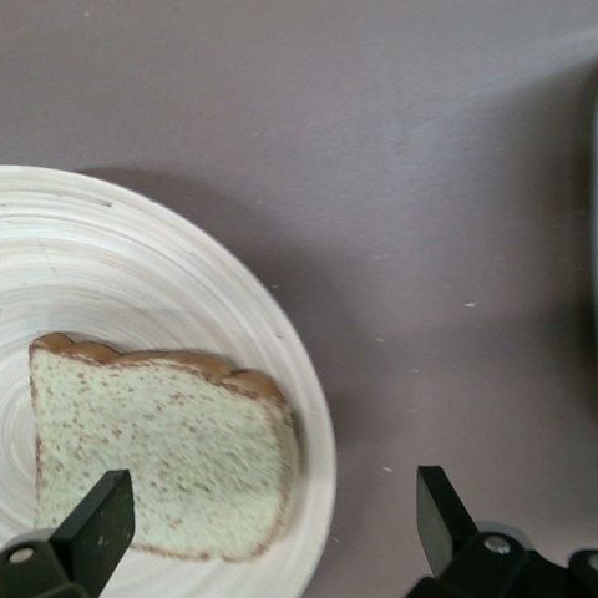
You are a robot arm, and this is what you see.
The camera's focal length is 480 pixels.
### Based on the image, should the gripper go left or right to retreat from the bread at (x=202, y=435)?
right

### quick one: in the image, would the bread at (x=202, y=435) go down or up to get to the plate at (x=23, y=252)?
up

### gripper left or right of the plate at (x=23, y=252)?
right

### Does a forward move of 20 centimetres leave the gripper's fingertips short of the plate at (x=23, y=252)? Answer yes or no.
no

### Would the gripper fingertips undershoot the bread at (x=202, y=435) given a forward move of 4 centimetres? Answer yes or no.
yes

